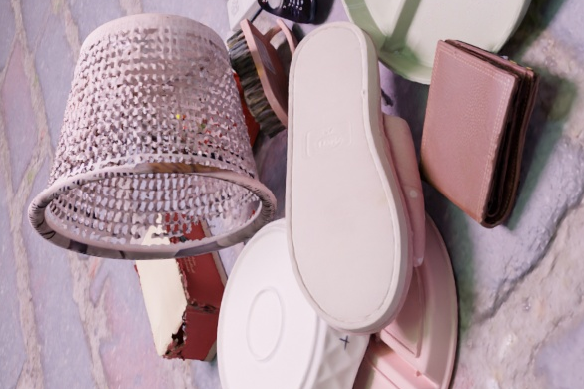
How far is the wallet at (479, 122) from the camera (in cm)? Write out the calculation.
Edges: (493, 53), (463, 212)
Actual span ≈ 12.3 cm
Apparent span = √((493 − 463)² + (212 − 53)²) = 162 px
Focal length ≈ 920 px
Depth = focal length × actual span / apparent span = 920 × 12.3 / 162 = 69.9 cm
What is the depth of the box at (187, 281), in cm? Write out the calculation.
Edges: (168, 214), (204, 361)
Actual span ≈ 17.1 cm
Apparent span = √((204 − 168)² + (361 − 214)²) = 151 px
Depth = focal length × actual span / apparent span = 920 × 17.1 / 151 = 104.2 cm
